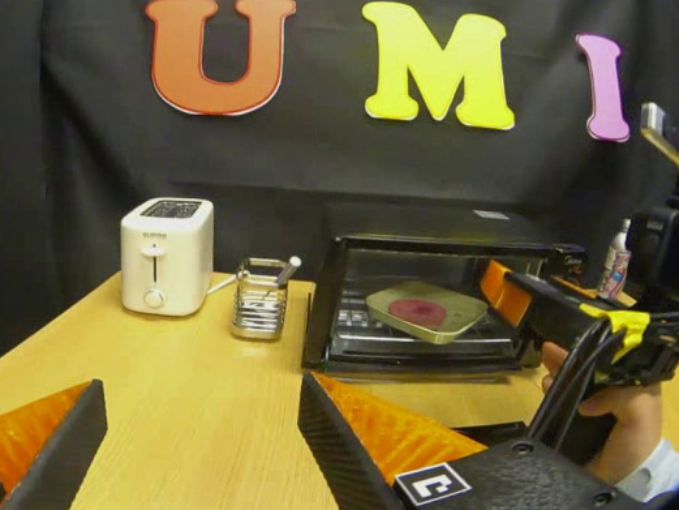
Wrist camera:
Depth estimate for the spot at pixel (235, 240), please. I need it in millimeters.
The camera is 781mm from the spot at pixel (235, 240).

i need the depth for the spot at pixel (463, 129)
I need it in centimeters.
Estimated at 78.2cm.

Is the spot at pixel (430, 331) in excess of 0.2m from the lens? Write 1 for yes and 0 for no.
1

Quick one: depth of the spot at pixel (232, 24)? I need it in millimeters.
Roughly 679mm from the viewpoint.

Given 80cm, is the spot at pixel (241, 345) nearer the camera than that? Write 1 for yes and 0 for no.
1

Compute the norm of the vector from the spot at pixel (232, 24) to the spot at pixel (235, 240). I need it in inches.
Approximately 19.3in.

